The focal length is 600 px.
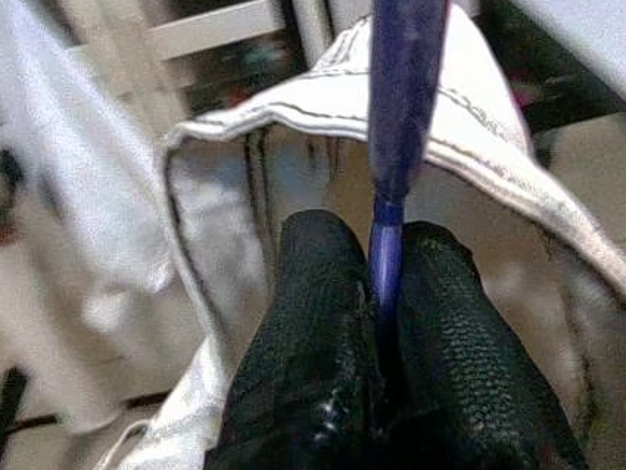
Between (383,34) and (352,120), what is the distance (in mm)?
25

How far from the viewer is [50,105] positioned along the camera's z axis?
1.378 ft

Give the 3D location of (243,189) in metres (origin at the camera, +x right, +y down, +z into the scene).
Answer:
(-0.014, -0.010, 0.124)

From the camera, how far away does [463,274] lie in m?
0.076

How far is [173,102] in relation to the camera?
3.532ft

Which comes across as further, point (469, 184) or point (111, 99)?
point (111, 99)

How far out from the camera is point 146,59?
3.346 ft

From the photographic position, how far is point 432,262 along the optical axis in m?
0.078

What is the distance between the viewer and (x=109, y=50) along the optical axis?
3.303 ft

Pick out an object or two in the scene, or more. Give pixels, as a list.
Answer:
- blue plastic hanger (410, 15)

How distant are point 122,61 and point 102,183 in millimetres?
651

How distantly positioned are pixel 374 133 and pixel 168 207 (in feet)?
0.213

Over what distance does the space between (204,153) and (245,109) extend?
19 millimetres

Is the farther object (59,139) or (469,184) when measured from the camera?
(59,139)

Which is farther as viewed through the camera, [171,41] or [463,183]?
[171,41]

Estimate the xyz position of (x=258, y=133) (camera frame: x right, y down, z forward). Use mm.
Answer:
(-10, -20, 113)

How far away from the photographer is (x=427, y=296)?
0.238ft

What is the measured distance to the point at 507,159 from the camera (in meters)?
0.090
